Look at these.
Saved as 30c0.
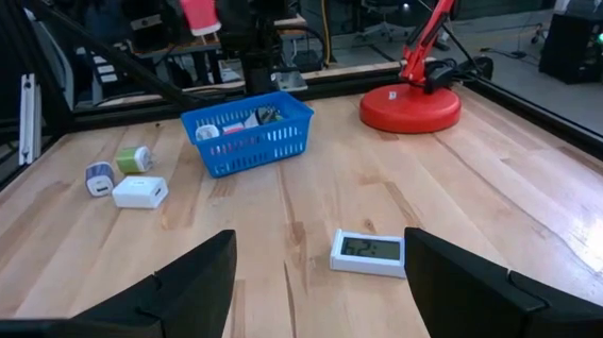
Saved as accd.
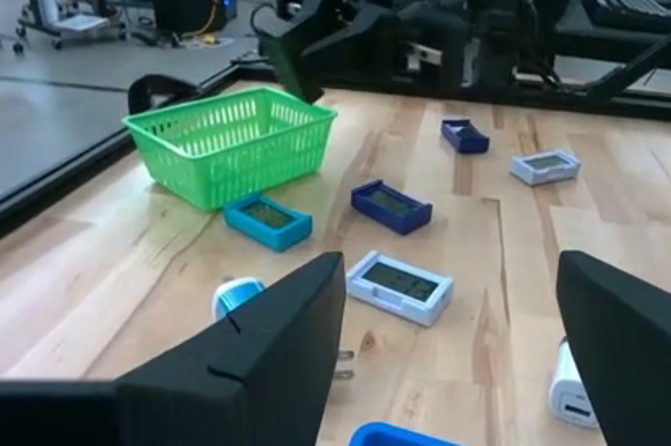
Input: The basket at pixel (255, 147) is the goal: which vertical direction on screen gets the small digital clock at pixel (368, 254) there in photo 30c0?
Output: Up
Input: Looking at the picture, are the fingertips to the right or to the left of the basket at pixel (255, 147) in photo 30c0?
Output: Right
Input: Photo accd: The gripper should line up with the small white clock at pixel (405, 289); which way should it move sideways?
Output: Left
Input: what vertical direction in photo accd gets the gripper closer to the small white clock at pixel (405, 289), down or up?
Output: Down
